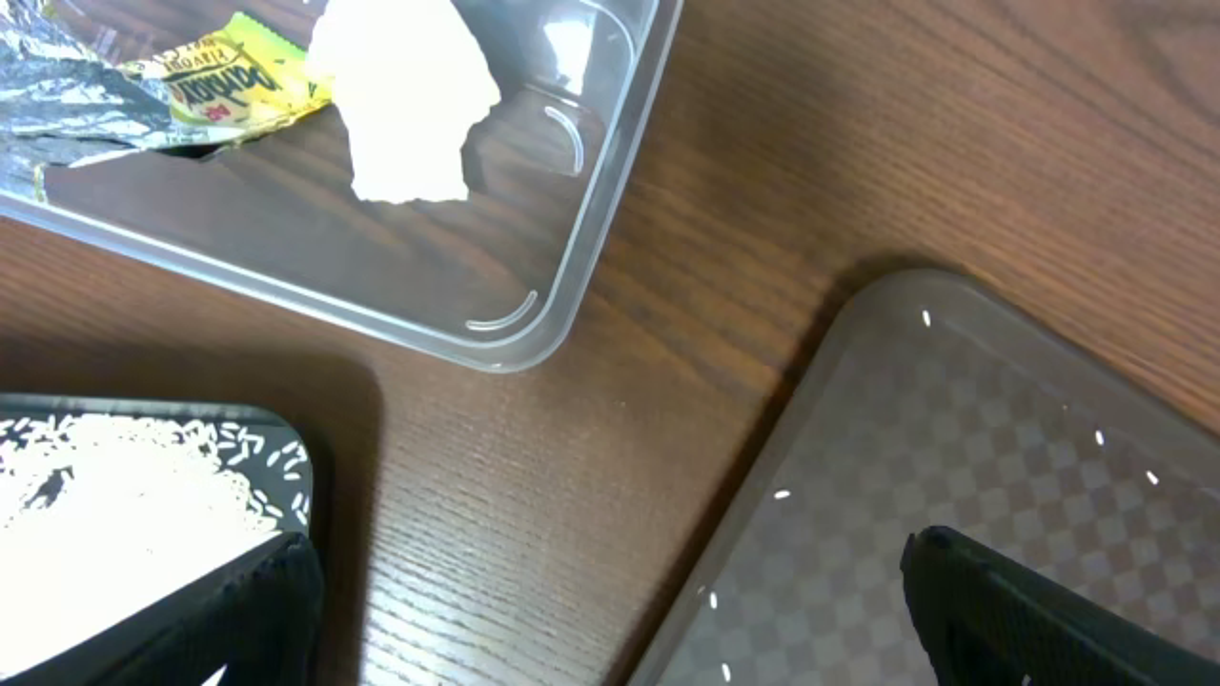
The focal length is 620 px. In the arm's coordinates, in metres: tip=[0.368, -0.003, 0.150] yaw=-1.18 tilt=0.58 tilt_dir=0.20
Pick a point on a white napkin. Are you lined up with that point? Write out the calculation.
White napkin: pixel (395, 50)
Where the gripper would land: (563, 470)
Gap right in the picture: about -0.065 m
Gap up in the picture: about 0.152 m
Picture right, in the arm's axes = (cos(yaw), sin(yaw)) = (cos(-1.18), sin(-1.18)) = (0.381, -0.925)
Picture up, in the arm's axes = (-sin(yaw), cos(yaw)) = (0.925, 0.381)
Move = gap right * picture right + gap up * picture up = -0.065 * (0.381, -0.925) + 0.152 * (0.925, 0.381) = (0.116, 0.118) m
Goal = tip + move = (0.368, -0.003) + (0.116, 0.118) = (0.484, 0.115) m
Length of the move = sqrt(0.116^2 + 0.118^2) = 0.165 m
Lined up (within 0.02 m)? 0.165 >= 0.02, so no
